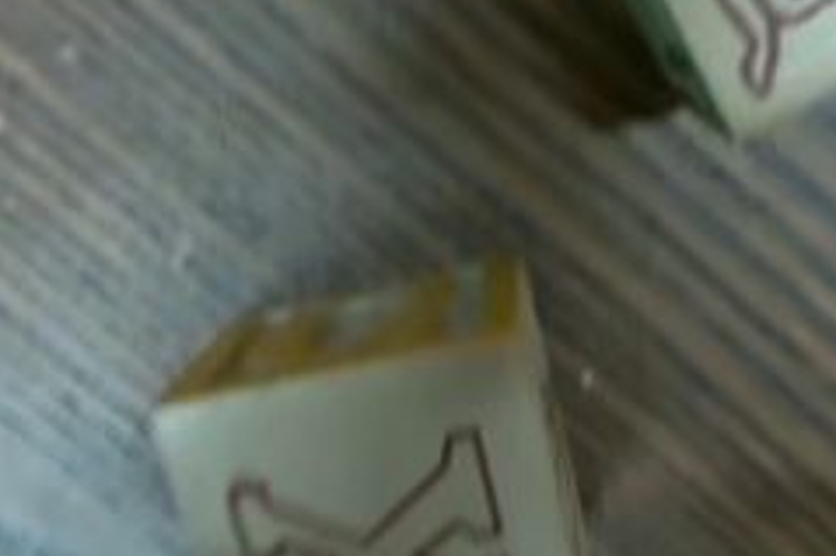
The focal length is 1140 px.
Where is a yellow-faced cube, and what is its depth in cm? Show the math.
Position in the image: (358, 435)
Opposite edges: (195, 548), (567, 466)
Size in the image = √((567 - 195)² + (548 - 466)²) = 381 px
Physical size ≈ 3.1 cm
Distance = focal length × physical size / size in the image = 1140 × 3.1 / 381 = 9.3 cm
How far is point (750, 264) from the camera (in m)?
0.110
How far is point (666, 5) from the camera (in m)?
0.076
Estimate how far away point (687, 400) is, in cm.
11.5
